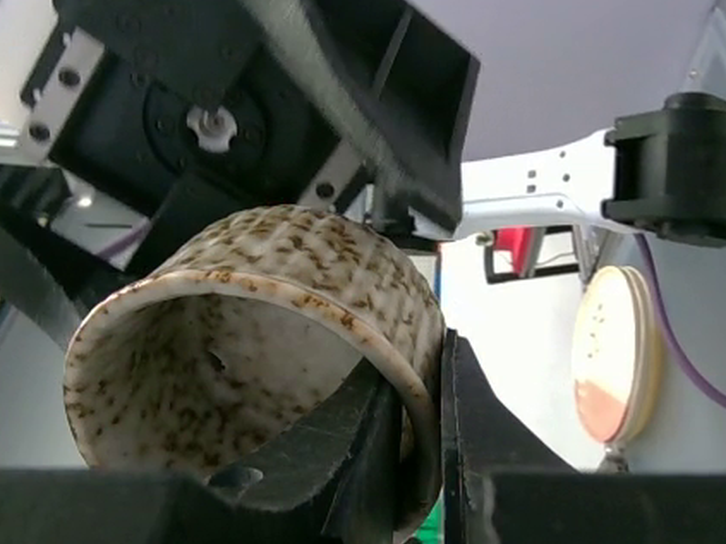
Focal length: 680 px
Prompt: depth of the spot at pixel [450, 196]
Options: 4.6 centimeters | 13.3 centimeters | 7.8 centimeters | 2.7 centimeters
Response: 13.3 centimeters

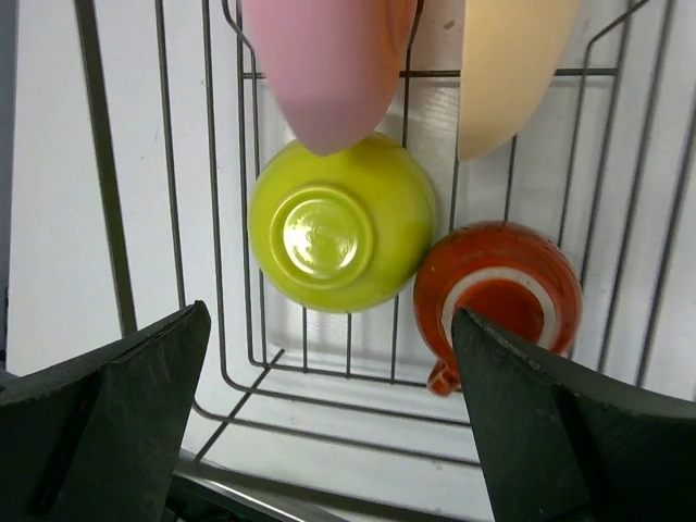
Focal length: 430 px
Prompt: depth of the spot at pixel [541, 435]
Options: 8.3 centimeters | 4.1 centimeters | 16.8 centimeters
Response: 8.3 centimeters

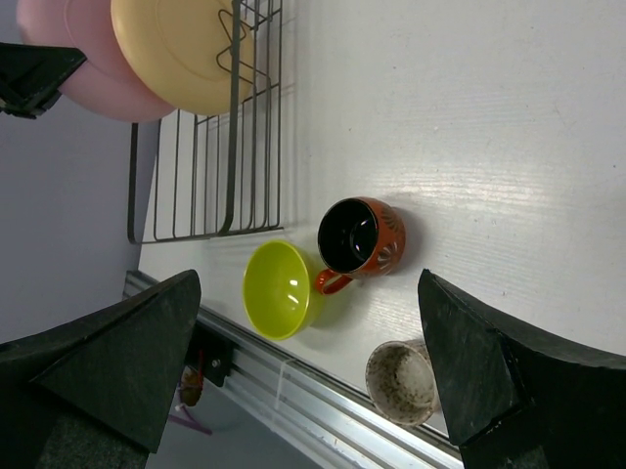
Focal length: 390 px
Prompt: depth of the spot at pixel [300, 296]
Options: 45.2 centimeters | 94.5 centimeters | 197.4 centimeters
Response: 45.2 centimeters

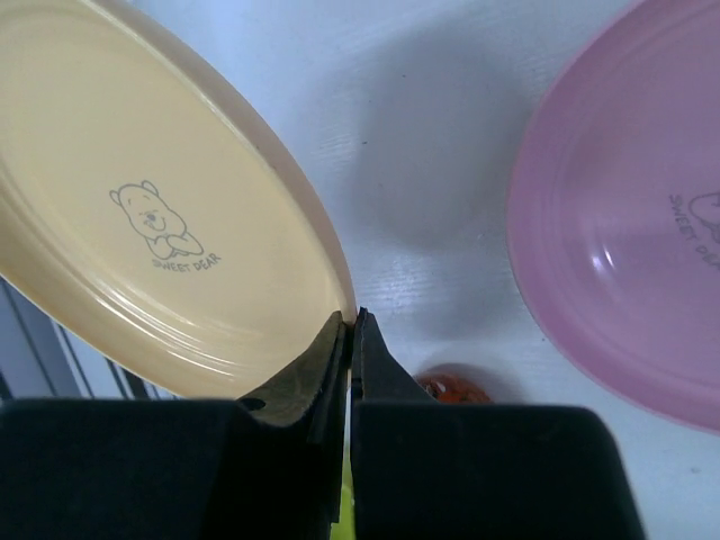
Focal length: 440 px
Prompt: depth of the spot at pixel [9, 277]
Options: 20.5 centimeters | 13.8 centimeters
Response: 20.5 centimeters

